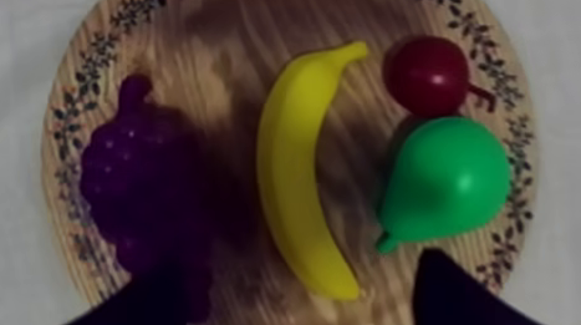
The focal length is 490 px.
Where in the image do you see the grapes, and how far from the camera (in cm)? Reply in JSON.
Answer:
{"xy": [143, 199], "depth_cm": 22.3}

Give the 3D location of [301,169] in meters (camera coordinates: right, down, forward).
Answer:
(0.006, 0.004, 0.246)

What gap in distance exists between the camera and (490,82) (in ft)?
0.93

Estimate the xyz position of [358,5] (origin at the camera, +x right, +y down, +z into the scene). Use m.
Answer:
(0.040, -0.094, 0.277)

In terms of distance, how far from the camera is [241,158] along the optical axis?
277mm

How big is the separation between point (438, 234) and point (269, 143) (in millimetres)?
103

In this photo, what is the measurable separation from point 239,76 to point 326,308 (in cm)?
14.7

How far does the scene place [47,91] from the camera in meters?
0.26

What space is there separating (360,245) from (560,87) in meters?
0.18

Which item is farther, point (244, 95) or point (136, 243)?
point (244, 95)

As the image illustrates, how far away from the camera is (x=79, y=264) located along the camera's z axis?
0.26 metres

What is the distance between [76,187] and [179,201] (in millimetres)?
73

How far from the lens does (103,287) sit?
26.1cm

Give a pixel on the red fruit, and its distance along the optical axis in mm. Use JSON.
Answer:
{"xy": [426, 74], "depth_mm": 246}

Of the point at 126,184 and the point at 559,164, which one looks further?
the point at 559,164

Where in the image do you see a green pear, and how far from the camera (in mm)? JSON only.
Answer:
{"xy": [444, 181], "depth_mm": 237}

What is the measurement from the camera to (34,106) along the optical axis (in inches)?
10.15

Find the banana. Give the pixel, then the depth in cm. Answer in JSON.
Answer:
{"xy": [305, 181], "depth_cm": 24.7}

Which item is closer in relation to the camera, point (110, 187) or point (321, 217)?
point (110, 187)

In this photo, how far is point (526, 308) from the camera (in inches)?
12.01

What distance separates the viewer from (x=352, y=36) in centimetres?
27.9
